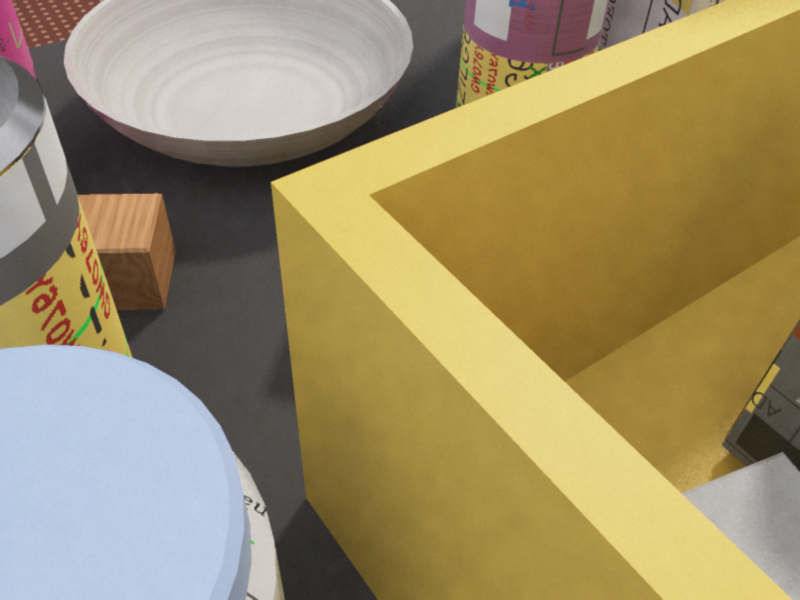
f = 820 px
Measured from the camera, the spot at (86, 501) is 124 mm away.
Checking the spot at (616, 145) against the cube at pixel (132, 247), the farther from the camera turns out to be the cube at pixel (132, 247).
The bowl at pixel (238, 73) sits 395 mm from the camera.
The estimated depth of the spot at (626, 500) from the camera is 112 mm.
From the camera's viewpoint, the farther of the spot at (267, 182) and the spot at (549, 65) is the spot at (267, 182).
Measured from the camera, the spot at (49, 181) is 176 mm away.
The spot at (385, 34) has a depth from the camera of 375 mm.
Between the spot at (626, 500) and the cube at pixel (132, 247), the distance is 205 mm.
